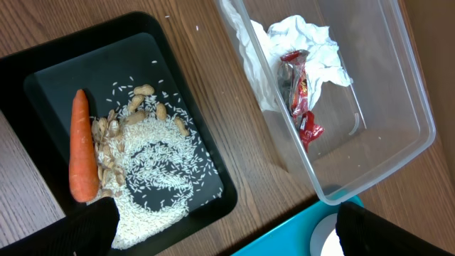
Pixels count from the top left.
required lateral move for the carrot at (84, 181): Left
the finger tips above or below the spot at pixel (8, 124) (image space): Below
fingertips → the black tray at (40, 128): 11.5 inches
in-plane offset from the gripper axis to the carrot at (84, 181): Left: 6.7 inches / down: 4.0 inches
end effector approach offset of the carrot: 5.6 inches
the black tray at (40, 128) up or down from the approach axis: Down
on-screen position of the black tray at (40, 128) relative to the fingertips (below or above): Above
